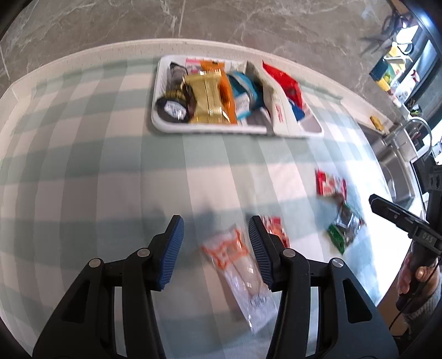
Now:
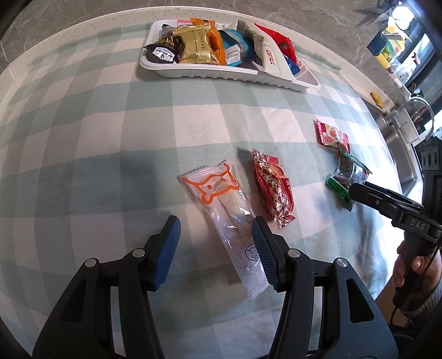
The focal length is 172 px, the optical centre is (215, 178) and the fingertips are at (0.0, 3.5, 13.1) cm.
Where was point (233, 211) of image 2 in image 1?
[242, 273]
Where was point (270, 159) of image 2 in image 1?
[273, 219]
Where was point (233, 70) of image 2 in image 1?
[243, 129]
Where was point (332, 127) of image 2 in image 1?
[331, 176]
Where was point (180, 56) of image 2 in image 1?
[191, 110]
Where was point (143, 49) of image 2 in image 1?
[154, 102]
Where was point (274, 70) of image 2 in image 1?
[282, 128]
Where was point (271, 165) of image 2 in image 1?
[274, 225]
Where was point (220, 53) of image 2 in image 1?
[230, 108]
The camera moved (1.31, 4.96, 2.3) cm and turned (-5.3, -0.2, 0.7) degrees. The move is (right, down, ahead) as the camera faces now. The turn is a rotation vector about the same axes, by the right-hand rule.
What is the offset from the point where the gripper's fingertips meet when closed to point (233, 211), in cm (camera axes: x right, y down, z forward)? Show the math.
Match in image 1: (242, 273)
Lens distortion: too large to triangulate
Depth by eye ≈ 12.7 cm
Right of the camera = (x − centre x) × depth ÷ focal length = (233 − 215) × 12.7 ÷ 172 = 1.3 cm
Down from the camera = (y − centre y) × depth ÷ focal length = (211 − 178) × 12.7 ÷ 172 = 2.4 cm
From the fingertips = (right, down, depth) − fingertips = (1.3, 2.4, 12.7) − (0.0, 3.5, 13.1) = (1.3, -1.1, -0.4) cm
Between the fingers? maybe
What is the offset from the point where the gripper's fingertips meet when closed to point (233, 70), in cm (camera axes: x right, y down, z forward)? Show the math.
Match in image 1: (243, 129)
Lens distortion: too large to triangulate
Depth by eye ≈ 17.4 cm
Right of the camera ≈ 2.1 cm
Down from the camera ≈ -12.8 cm
From the fingertips = (right, down, depth) − fingertips = (2.1, -12.8, 17.4) − (0.0, 3.5, 13.1) = (2.1, -16.3, 4.3) cm
Between the fingers? no
